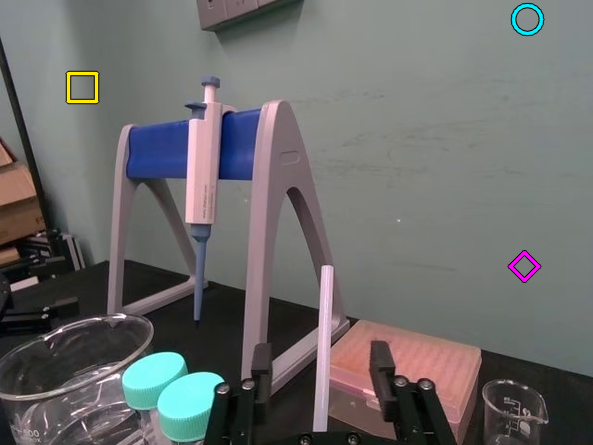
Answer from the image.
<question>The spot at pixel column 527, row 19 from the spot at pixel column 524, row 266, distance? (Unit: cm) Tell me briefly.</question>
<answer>It's about 37.0 centimeters.</answer>
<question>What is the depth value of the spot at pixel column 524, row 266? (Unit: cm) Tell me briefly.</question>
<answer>Roughly 59.3 centimeters.</answer>
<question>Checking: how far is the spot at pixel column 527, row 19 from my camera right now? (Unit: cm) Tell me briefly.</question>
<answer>Approximately 50.9 centimeters.</answer>
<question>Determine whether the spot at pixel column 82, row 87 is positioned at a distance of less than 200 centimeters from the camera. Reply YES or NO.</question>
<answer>YES</answer>
